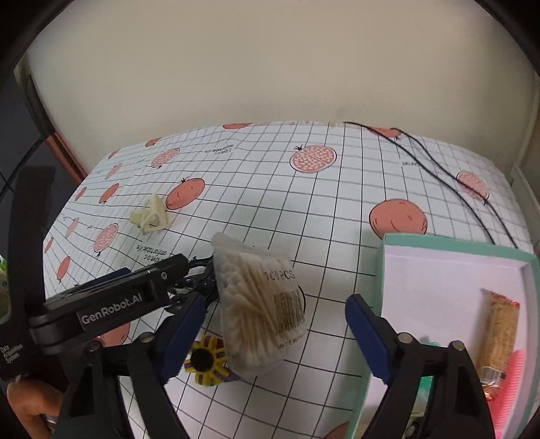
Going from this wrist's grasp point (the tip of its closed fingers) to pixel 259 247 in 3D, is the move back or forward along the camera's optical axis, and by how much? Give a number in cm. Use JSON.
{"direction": "forward", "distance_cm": 7.8}

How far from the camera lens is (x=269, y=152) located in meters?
0.302

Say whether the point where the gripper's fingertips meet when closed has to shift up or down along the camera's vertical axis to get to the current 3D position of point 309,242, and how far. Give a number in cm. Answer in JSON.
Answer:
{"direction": "up", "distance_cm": 3.3}

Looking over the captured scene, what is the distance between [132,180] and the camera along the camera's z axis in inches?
14.51

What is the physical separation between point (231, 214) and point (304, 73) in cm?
30.0

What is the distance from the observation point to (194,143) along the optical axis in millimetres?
387

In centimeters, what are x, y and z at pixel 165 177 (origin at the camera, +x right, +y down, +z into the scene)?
(-19.8, -11.3, 33.4)

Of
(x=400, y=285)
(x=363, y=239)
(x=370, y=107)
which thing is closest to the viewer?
(x=400, y=285)

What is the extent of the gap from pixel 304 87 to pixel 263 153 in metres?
0.173

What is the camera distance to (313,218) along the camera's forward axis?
215 millimetres

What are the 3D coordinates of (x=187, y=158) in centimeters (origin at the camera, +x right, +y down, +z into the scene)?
(-16.6, -15.3, 35.3)

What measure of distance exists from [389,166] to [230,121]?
0.365 metres

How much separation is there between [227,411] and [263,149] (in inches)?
13.43

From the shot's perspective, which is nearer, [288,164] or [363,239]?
[363,239]

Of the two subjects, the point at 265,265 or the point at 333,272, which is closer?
the point at 265,265

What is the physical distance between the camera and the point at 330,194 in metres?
0.230

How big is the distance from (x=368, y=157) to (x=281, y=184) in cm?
13.3

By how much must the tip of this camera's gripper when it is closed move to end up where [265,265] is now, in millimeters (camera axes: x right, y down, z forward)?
(-6, -19, 2)

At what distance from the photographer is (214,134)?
37.7cm

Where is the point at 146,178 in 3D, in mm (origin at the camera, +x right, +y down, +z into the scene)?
(-260, -121, 354)

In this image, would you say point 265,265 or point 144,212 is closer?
point 265,265

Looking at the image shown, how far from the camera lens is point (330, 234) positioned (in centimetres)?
20.0

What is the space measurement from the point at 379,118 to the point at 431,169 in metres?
0.159

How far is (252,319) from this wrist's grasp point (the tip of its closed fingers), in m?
0.022

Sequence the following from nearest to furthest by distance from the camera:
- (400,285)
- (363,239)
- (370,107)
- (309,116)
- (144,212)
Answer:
(400,285) < (363,239) < (144,212) < (370,107) < (309,116)

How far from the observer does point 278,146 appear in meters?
0.307

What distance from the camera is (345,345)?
14.0 cm
